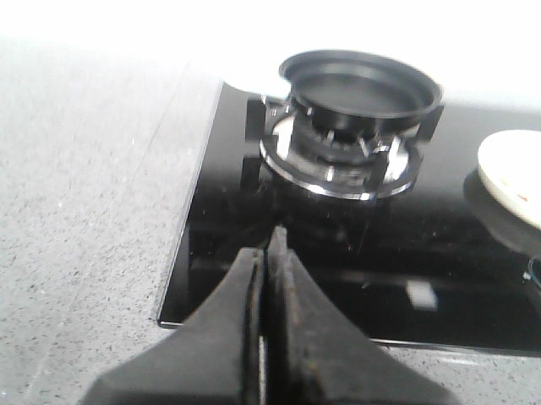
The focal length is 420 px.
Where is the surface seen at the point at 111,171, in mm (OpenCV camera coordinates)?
(-156, -13, 408)

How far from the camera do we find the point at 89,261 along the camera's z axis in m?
0.316

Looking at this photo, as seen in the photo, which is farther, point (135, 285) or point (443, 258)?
point (443, 258)

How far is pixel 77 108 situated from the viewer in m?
0.499

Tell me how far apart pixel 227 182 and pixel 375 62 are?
0.718ft

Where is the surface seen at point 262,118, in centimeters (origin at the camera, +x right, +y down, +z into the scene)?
(-0.9, -7.0, 43.2)

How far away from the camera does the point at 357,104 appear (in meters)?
0.428

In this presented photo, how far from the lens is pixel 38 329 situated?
268 millimetres

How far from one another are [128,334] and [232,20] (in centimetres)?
51.2

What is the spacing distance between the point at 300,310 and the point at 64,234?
30.9cm

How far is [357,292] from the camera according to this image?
0.313m

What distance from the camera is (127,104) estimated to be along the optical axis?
51.9cm

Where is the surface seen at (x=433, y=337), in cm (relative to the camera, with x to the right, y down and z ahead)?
(11.1, 10.5, 28.8)

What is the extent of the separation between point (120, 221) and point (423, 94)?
1.032ft

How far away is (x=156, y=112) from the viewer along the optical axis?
0.512 metres

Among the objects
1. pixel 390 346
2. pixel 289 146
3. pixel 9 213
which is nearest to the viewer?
pixel 390 346

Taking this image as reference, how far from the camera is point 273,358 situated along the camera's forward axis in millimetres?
83

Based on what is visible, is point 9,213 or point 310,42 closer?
point 9,213

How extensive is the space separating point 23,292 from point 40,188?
4.67 inches

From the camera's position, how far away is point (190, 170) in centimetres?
42.3

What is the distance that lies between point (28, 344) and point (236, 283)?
0.230m

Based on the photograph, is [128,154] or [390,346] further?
[128,154]

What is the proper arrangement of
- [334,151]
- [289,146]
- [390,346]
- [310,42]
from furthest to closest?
[310,42] > [289,146] > [334,151] > [390,346]
